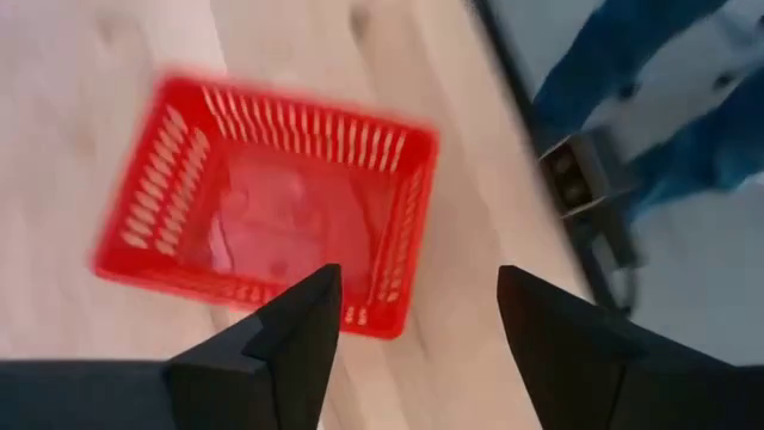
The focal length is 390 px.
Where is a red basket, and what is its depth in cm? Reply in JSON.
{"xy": [277, 185], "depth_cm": 25.6}
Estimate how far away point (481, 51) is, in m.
0.291
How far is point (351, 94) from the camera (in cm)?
27.6
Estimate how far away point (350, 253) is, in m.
0.247
